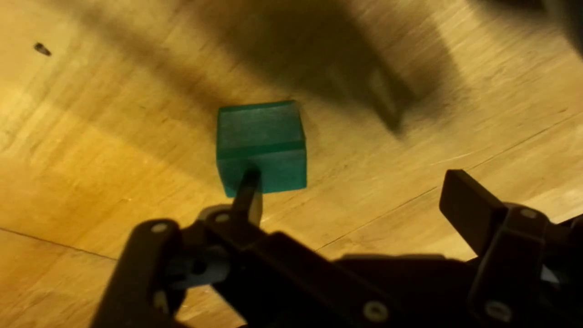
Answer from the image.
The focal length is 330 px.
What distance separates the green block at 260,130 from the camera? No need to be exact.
around 6in
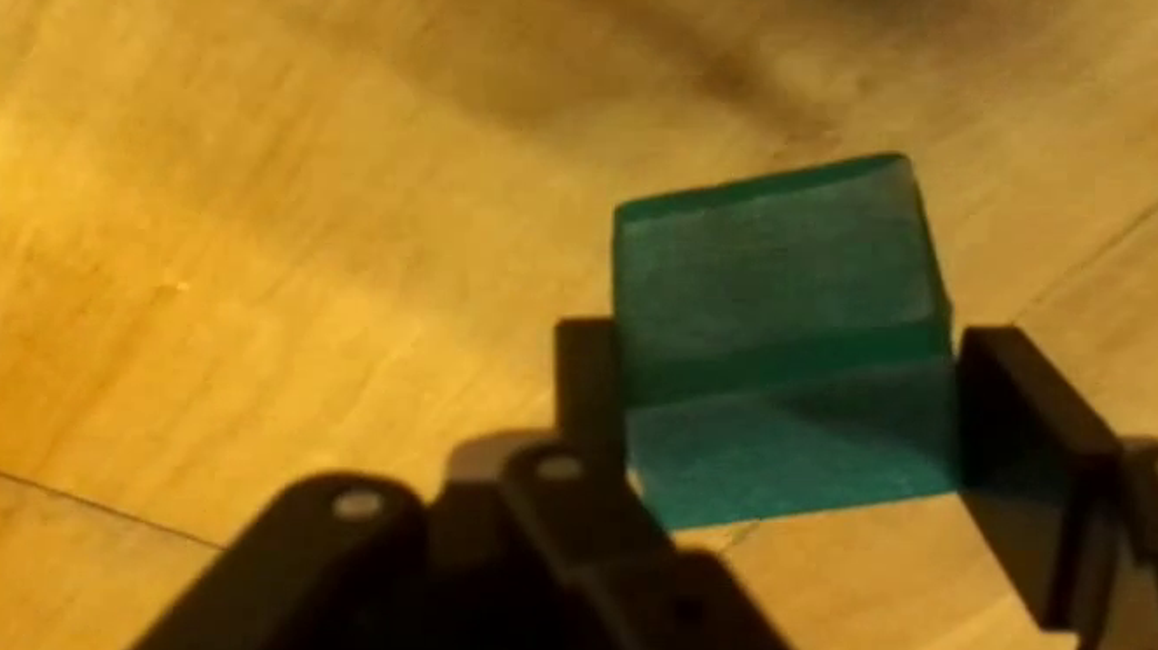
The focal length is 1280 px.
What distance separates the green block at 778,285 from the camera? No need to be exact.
around 6in
